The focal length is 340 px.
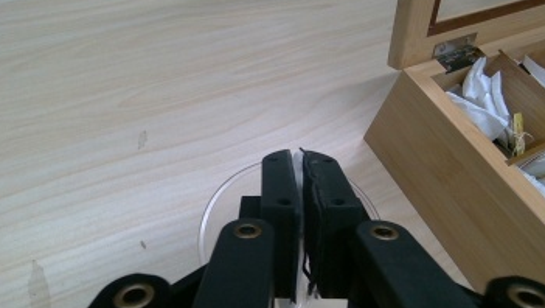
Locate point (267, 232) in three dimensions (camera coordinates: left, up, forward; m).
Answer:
(0.001, -0.017, 0.073)

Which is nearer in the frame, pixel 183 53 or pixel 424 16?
pixel 424 16

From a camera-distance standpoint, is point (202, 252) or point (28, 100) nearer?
point (202, 252)

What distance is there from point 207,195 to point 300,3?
0.815 ft

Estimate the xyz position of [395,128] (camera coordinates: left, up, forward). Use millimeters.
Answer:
(-86, 18, 238)

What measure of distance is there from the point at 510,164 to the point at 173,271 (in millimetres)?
201

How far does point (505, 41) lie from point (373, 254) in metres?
0.250

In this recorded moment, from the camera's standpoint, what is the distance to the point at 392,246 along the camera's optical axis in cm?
6.9

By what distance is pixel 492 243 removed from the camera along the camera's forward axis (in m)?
0.193

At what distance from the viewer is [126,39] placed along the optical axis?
31.3 centimetres

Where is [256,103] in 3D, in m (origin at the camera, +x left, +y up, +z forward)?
(0.013, 0.042, 0.285)

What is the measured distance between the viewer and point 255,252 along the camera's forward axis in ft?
0.217

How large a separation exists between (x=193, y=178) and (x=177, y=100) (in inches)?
2.98

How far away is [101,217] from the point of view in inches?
8.57

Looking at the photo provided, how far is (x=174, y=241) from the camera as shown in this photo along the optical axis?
0.701 ft

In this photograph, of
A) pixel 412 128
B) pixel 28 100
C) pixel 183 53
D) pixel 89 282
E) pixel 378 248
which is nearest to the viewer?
pixel 378 248

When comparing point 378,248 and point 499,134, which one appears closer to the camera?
point 378,248

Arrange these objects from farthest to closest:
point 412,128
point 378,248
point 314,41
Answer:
point 314,41 → point 412,128 → point 378,248

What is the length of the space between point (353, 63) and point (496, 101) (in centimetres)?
14.4

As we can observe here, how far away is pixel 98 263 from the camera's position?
0.201 meters

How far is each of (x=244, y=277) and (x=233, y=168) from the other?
0.190 m

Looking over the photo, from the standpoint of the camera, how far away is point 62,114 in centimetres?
25.9

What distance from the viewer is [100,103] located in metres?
0.269
